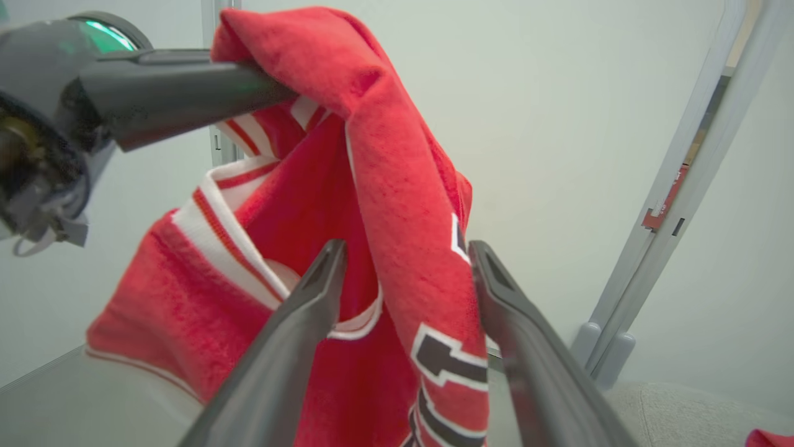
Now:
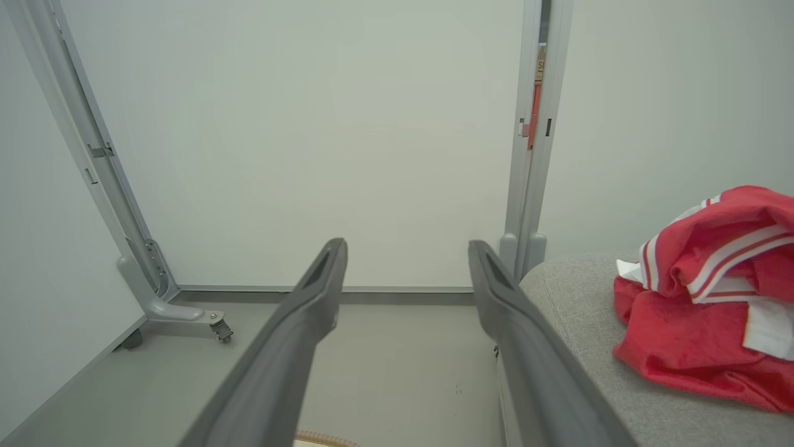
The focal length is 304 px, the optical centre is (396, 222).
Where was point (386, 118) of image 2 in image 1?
[498, 166]
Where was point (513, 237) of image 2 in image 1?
[597, 328]
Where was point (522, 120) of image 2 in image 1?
[650, 211]
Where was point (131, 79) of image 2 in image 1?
hidden
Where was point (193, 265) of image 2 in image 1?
hidden
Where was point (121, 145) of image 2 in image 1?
hidden
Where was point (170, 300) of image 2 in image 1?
hidden
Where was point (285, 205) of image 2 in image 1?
hidden
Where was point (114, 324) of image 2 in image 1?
hidden
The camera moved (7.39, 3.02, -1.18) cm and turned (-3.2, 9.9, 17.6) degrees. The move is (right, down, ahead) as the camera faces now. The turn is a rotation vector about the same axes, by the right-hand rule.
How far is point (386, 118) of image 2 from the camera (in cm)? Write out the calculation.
Same point in image 1: (498, 166)
Lens distortion: small
With the camera's turn undone = (498, 166) rotated by (3.2, -9.9, -17.6) degrees = (421, 131)
Parallax in x = 421 - 386 = 35 px
Pixels from centre = 421 - 396 = 25 px
Depth = (focal length · move right - pixels from centre · move ahead) / parallax = (304 · 7.39 - 25 · (-1.18)) / 35 = (2246.56 - (-29.5)) / 35 = 2276.06 / 35 = 65.0 cm
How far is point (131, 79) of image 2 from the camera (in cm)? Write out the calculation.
Same point in image 1: hidden, so can't triangulate
Depth by eye ≈ 64.9 cm
